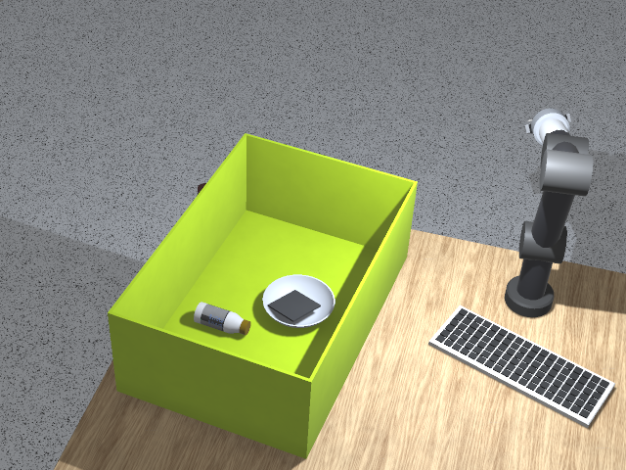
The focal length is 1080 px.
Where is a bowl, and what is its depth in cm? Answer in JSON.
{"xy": [308, 290], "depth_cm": 231.7}
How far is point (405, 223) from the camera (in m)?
2.287
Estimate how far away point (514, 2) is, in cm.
496.4
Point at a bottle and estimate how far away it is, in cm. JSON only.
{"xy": [221, 319], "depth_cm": 220.5}
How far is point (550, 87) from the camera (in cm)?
445.8
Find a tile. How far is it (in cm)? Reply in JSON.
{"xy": [293, 305], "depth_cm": 225.7}
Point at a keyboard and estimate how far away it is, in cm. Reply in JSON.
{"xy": [523, 365], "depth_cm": 218.2}
